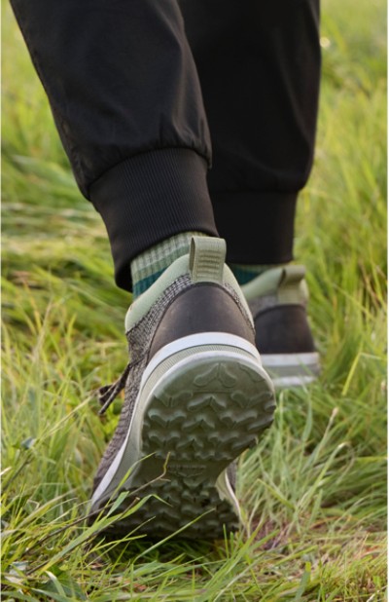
Hey, how wide's the shoe heel tab @ column 206, row 259? Answer in a sentence.
=> Width-wise, the shoe heel tab @ column 206, row 259 comes in at 0.03 m.
width of the ribbed pant cuff @ column 152, row 203? Answer in a sentence.
=> A grasp on the ribbed pant cuff @ column 152, row 203 requires a jaw opening of about 0.10 m.
Estimate depth: the white midsole @ column 189, row 359. Answer in a sentence.
=> Looking through the camera, the white midsole @ column 189, row 359 is about 1.19 m away.
